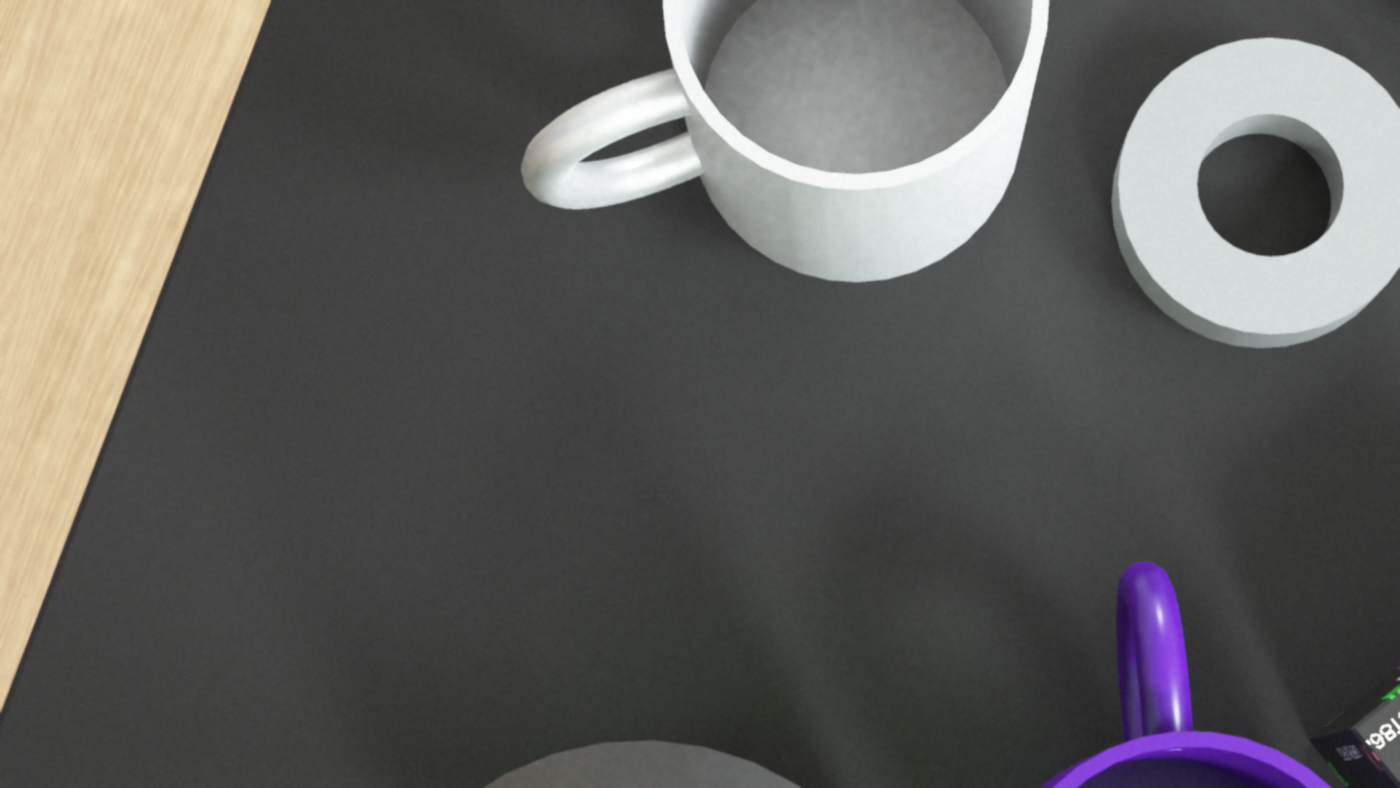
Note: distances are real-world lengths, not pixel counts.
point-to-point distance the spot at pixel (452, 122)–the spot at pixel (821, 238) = 10.4 centimetres
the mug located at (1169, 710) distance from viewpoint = 63.5 centimetres
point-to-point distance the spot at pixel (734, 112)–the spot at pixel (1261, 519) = 14.9 centimetres
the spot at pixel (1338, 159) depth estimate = 70.0 centimetres
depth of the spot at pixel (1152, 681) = 63.6 centimetres
